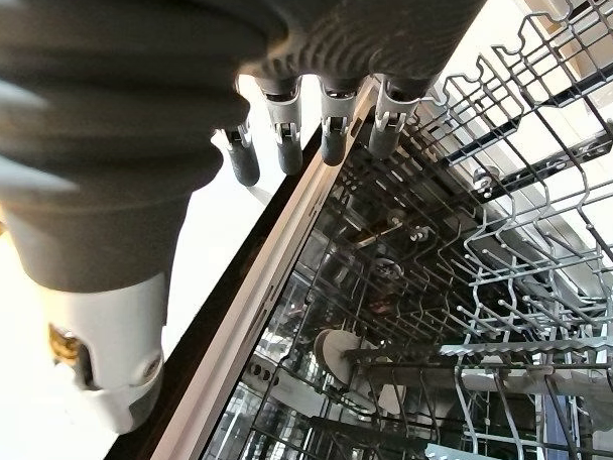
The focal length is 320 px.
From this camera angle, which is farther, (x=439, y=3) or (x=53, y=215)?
(x=439, y=3)

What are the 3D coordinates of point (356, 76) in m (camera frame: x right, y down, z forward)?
(0.013, -0.039, 0.084)

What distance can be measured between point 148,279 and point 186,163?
0.023 m

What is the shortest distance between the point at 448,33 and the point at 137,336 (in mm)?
95

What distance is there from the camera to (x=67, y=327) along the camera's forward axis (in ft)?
0.187

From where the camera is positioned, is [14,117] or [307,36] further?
[307,36]

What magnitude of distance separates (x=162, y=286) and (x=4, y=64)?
1.65 inches

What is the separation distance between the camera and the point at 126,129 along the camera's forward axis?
0.044 m

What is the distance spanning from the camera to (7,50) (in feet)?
0.127

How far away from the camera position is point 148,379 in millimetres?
75

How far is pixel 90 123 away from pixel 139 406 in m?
0.073

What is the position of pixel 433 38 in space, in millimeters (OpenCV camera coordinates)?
(28, -43, 75)

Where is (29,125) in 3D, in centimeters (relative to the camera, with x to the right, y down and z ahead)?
(-3.7, -1.4, 4.2)

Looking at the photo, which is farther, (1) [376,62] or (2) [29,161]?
(1) [376,62]

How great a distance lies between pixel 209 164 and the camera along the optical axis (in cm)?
5.9

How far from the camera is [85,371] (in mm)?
64

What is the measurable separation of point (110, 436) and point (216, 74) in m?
0.144

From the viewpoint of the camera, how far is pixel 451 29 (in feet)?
0.246

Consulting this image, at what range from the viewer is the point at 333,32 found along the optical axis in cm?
6.7

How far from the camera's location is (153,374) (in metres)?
0.076
